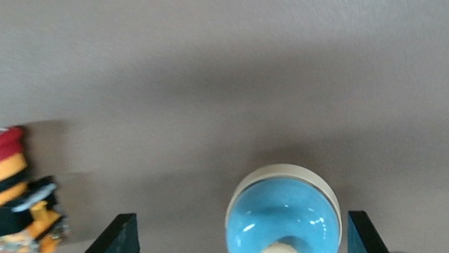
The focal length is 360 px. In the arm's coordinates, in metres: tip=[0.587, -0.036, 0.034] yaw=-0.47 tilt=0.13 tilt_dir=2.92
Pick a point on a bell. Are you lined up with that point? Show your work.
Bell: at (284, 234)
Where the gripper would land: (247, 204)
Offset right in the picture ≈ 0.019 m
Offset up in the picture ≈ -0.009 m
Picture right, in the arm's axes = (cos(yaw), sin(yaw)) = (cos(-0.47), sin(-0.47)) = (0.892, -0.453)
Picture up, in the arm's axes = (-sin(yaw), cos(yaw)) = (0.453, 0.892)
Move = offset right × picture right + offset up × picture up = 0.019 × (0.892, -0.453) + (-0.009) × (0.453, 0.892) = (0.013, -0.017) m
New position = tip + move = (0.587, -0.036) + (0.013, -0.017) = (0.600, -0.053) m
Length of the move = √(0.013² + (-0.017)²) = 0.021 m
Lined up (within 0.02 m)? 0.021 ≥ 0.02, so no
